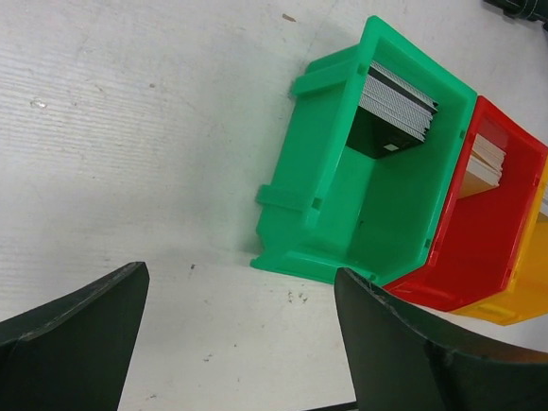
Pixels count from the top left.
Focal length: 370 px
**Question:** Would the gripper still be short of the red box located at column 469, row 265 after advancing 77 mm in the direction it points? Write 1 for yes and 0 for no.
**Answer:** 1

**Question:** Would the gripper still be short of the green box located at column 343, row 208 after advancing 90 mm in the direction it points? Write 1 for yes and 0 for no.
**Answer:** 1

**Question:** Is the green box located at column 343, row 208 on the left or right of the gripper as seen in the photo?
**Answer:** Right.

**Question:** Which side would I find the red box located at column 469, row 265 on relative to my fingers, left or right?
**Answer:** Right.

